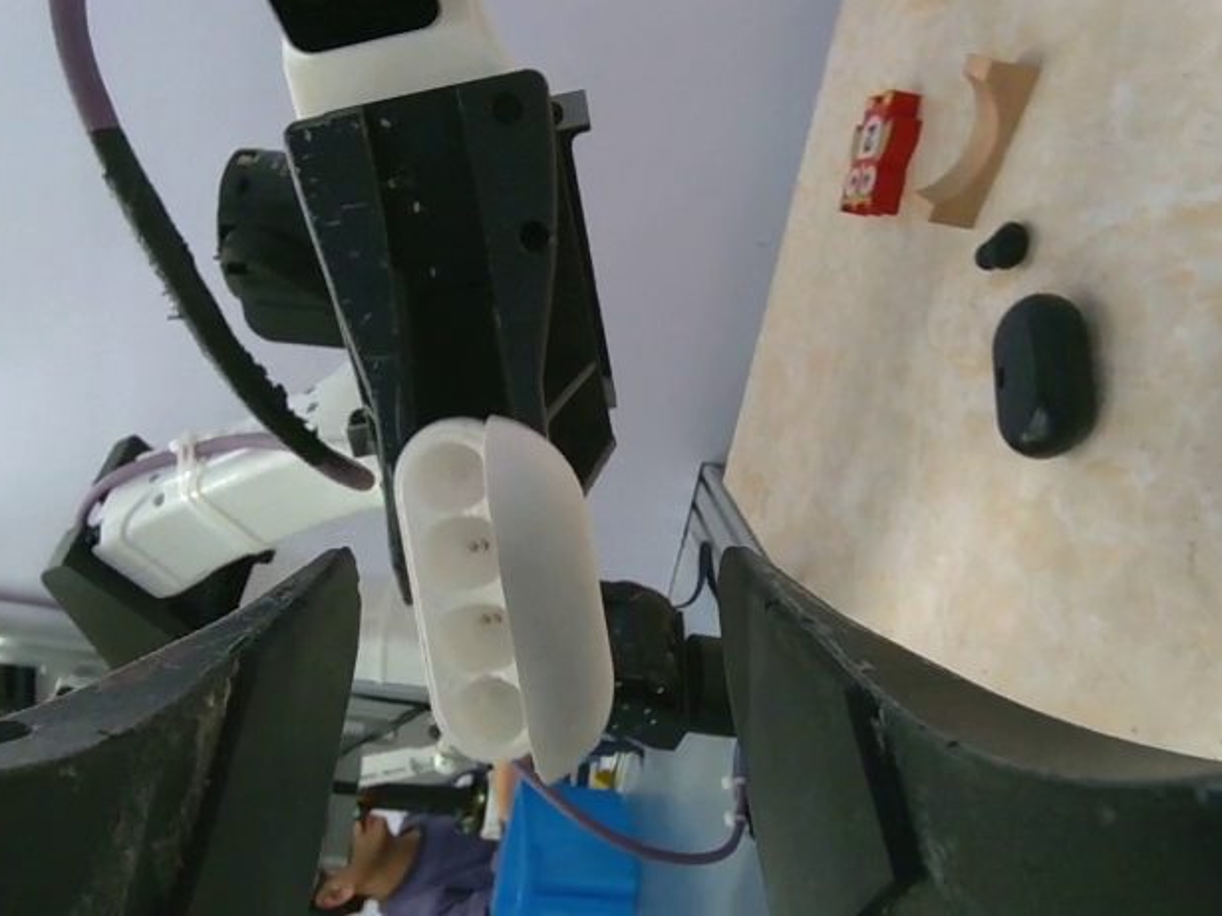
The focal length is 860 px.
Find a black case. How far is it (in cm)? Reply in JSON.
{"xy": [1046, 374], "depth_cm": 32.2}
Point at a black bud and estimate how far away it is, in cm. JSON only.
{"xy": [1002, 245], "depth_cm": 37.9}
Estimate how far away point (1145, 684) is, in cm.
28.0
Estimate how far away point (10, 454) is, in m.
0.80
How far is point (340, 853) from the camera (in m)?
0.93
